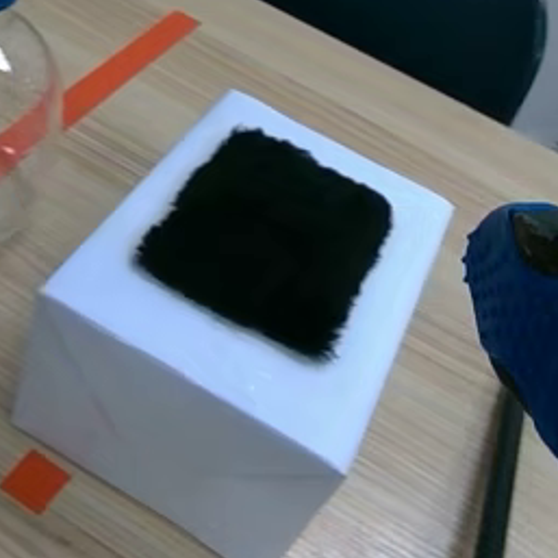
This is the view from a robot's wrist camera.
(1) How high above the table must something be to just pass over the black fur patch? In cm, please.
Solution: 8.7
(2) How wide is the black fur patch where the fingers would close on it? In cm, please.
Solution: 7.5
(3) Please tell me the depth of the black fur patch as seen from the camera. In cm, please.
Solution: 30.6
